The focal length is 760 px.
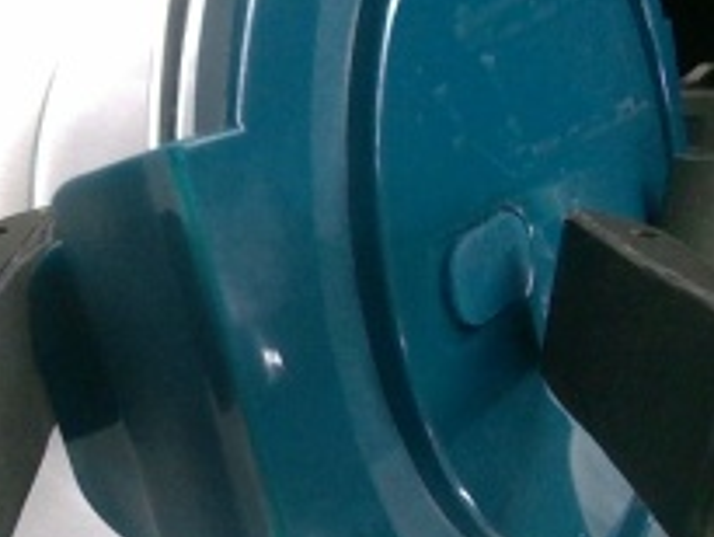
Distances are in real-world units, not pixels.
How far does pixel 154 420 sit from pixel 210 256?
0.83 inches

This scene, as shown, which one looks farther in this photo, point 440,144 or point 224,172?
point 440,144

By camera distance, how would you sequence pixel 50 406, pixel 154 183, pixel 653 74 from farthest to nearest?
1. pixel 653 74
2. pixel 50 406
3. pixel 154 183

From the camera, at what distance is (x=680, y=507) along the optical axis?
85mm

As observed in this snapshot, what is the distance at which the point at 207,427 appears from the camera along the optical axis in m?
0.072

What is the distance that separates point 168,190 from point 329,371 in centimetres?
2.6

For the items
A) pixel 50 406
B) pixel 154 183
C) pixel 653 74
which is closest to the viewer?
pixel 154 183

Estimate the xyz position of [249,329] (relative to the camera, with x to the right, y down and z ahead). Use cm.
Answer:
(-1.0, 0.6, 7.0)

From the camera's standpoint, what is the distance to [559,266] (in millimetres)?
110

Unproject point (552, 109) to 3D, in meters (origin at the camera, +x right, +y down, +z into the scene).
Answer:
(0.030, -0.025, 0.122)

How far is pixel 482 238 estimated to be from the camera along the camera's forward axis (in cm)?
10.0

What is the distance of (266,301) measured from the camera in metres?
0.072

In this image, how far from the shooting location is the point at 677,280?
8.7cm

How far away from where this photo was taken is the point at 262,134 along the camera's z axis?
7.4 centimetres

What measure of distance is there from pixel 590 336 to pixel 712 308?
21 mm

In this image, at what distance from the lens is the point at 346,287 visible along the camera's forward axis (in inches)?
3.24

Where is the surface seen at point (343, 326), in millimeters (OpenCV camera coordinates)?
(-2, 6, 81)

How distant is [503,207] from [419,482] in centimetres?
3.9

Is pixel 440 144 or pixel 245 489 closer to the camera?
pixel 245 489

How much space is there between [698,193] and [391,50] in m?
0.090

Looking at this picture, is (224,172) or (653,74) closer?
(224,172)

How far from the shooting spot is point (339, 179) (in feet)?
0.271
